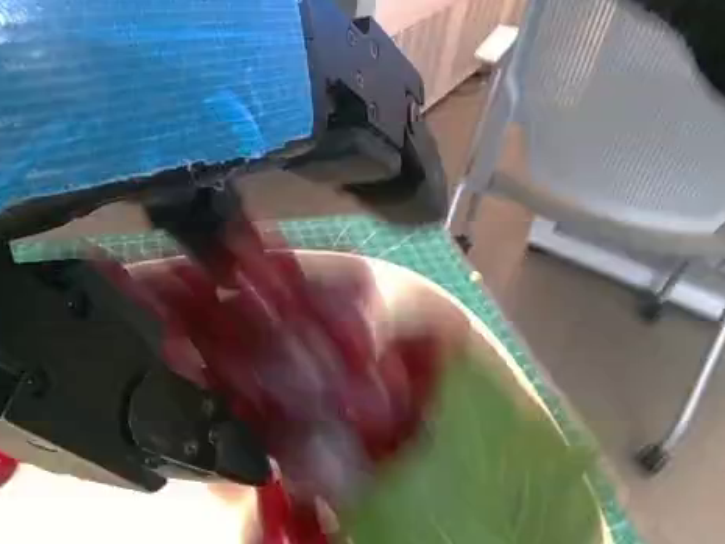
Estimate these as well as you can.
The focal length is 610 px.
Any idea how far the surface at <543, 78> is from the surface at <88, 501>?
855mm.

How far is the surface at <576, 139> from where the picture was taken?
948mm.

what is distance between the surface at <576, 139> and the surface at <551, 97>
77mm.

Estimate the distance from the camera to the surface at <585, 137>.
941mm.

Distance of the surface at <605, 56> from the lens?
860mm.

Report the depth value at the surface at <551, 97>.
924mm.

